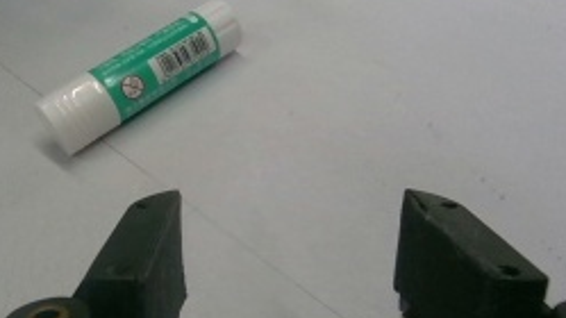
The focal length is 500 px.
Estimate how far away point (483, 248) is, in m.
0.077
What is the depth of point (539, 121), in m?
0.187
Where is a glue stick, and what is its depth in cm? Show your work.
Position in the image: (107, 94)
Edges: (53, 129), (235, 21)
Span in the image = √((235 − 53)² + (129 − 21)²) = 212 px
Real span ≈ 9.3 cm
Depth = focal length × real span ÷ span in the image = 500 × 9.3 ÷ 212 = 21.9 cm
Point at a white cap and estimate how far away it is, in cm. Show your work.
Position in the image: (78, 110)
Edges: (52, 129), (106, 95)
Span in the image = √((106 − 52)² + (129 − 95)²) = 64 px
Real span ≈ 2.5 cm
Depth = focal length × real span ÷ span in the image = 500 × 2.5 ÷ 64 = 19.5 cm
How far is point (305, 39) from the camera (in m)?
0.239
